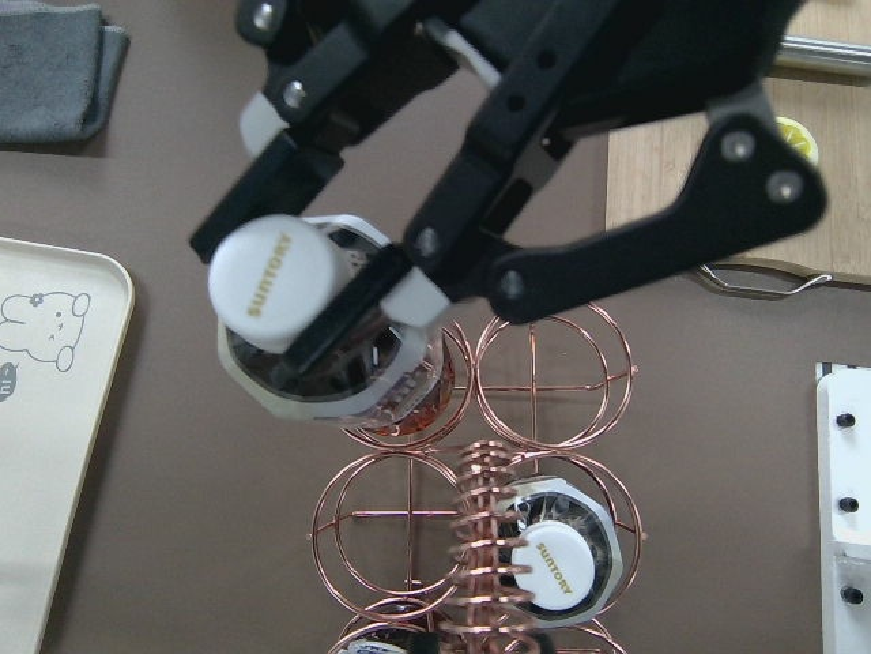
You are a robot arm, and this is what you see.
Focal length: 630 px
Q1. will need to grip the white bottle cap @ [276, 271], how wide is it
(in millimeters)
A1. Around 36 millimeters across.

